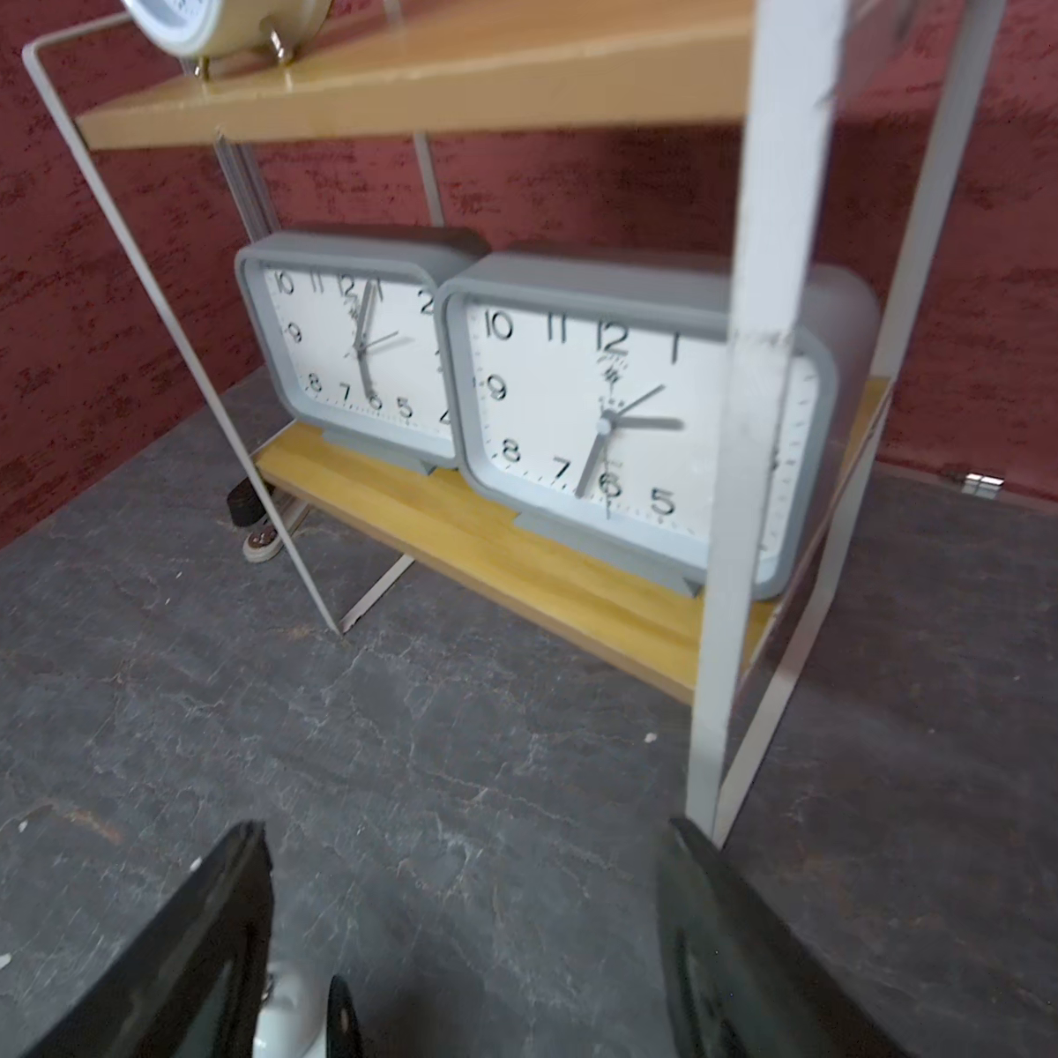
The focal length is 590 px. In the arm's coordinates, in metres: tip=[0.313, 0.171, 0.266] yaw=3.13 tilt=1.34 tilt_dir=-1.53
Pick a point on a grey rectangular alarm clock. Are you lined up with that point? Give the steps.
Grey rectangular alarm clock: pixel (579, 339)
Going straight down, the gripper lands: below the image
Error right in the image ≈ 0.044 m
Error up in the image ≈ 0.164 m
Image right, in the arm's axes = (cos(yaw), sin(yaw)) = (cos(3.13), sin(3.13)) = (-1.000, 0.012)
Image up, in the arm's axes = (-sin(yaw), cos(yaw)) = (-0.012, -1.000)
Move = error right × image right + error up × image up = 0.044 × (-1.000, 0.012) + 0.164 × (-0.012, -1.000) = (-0.046, -0.163) m
Target = tip + move = (0.313, 0.171) + (-0.046, -0.163) = (0.267, 0.008) m
Distance to move = √((-0.046)² + (-0.163)²) = 0.169 m
Lined up (within 0.02 m)? 0.169 ≥ 0.02, so no
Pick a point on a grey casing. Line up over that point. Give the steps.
Grey casing: pixel (667, 292)
Going straight down, the gripper lands: below the image
Error right in the image ≈ 0.070 m
Error up in the image ≈ 0.149 m
Image right, in the arm's axes = (cos(yaw), sin(yaw)) = (cos(3.13), sin(3.13)) = (-1.000, 0.012)
Image up, in the arm's axes = (-sin(yaw), cos(yaw)) = (-0.012, -1.000)
Move = error right × image right + error up × image up = 0.070 × (-1.000, 0.012) + 0.149 × (-0.012, -1.000) = (-0.072, -0.148) m
Target = tip + move = (0.313, 0.171) + (-0.072, -0.148) = (0.241, 0.023) m
Distance to move = √((-0.072)² + (-0.148)²) = 0.165 m
Already lined up (within 0.02 m)? 0.165 ≥ 0.02, so no
